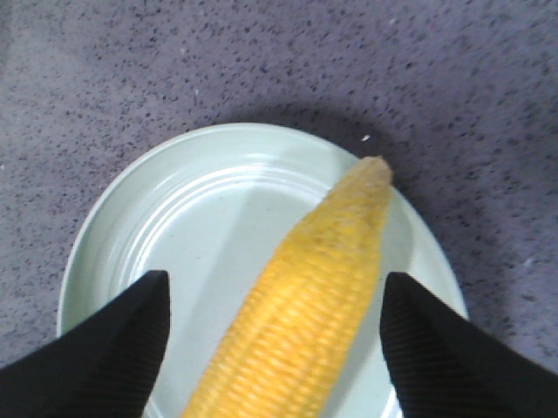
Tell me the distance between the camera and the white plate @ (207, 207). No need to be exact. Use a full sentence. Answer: Relative to the camera, the white plate @ (207, 207) sits at a depth of 0.21 meters.
